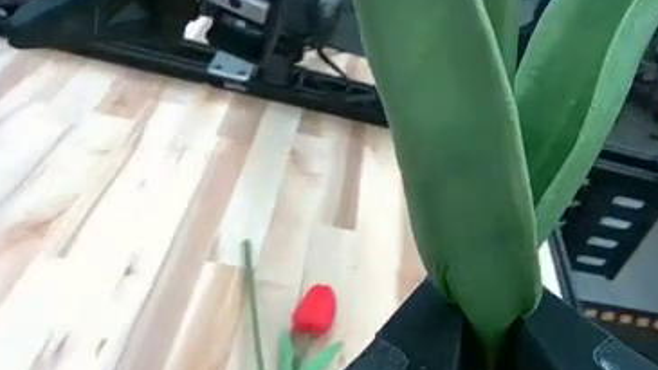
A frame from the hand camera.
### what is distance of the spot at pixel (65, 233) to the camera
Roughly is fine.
0.55 meters or so.

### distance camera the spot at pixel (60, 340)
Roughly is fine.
Close to 0.47 meters.

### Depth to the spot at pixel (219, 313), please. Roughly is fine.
0.51 meters, roughly.

